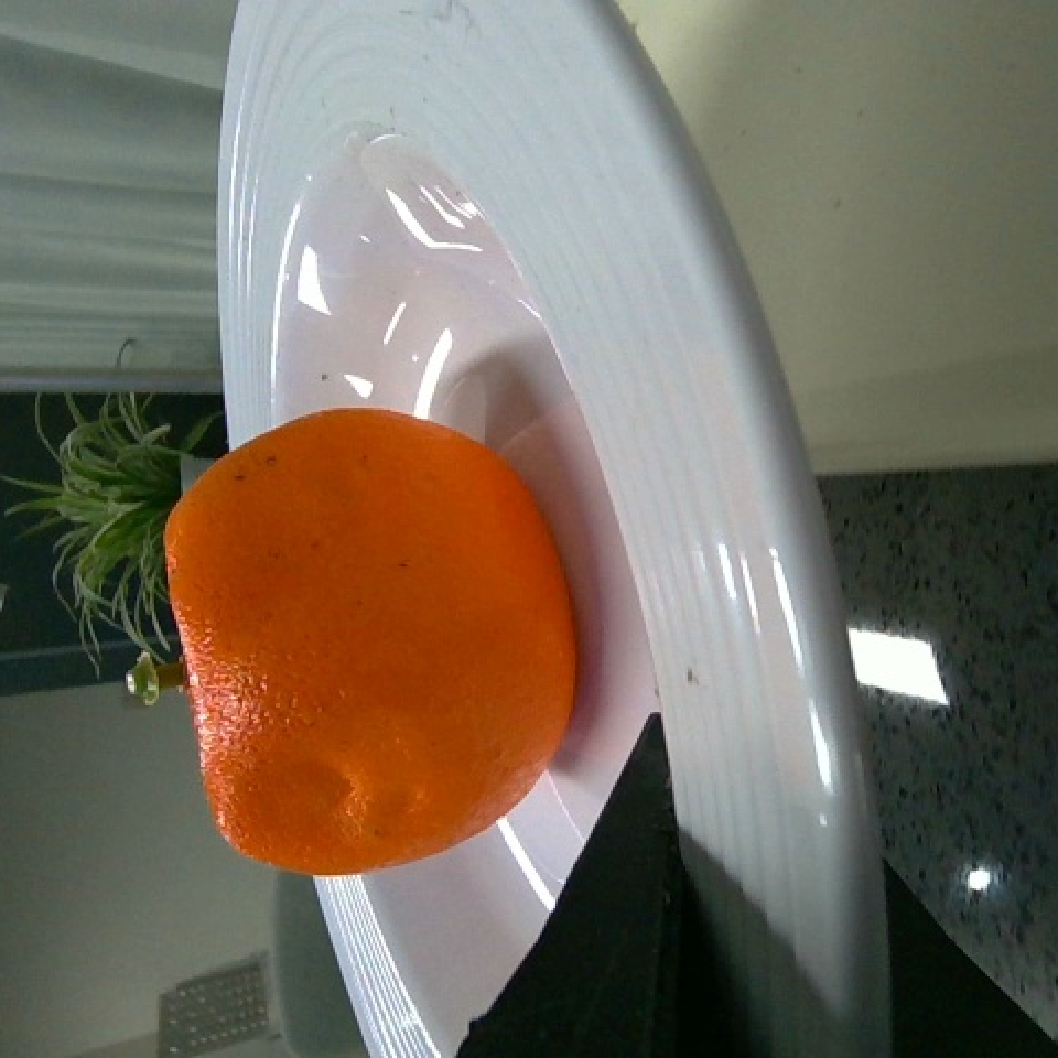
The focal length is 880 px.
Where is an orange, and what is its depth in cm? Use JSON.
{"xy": [373, 605], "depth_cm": 12.1}
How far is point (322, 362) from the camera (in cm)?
18.5
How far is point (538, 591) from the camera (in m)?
0.14
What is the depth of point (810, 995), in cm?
6.2
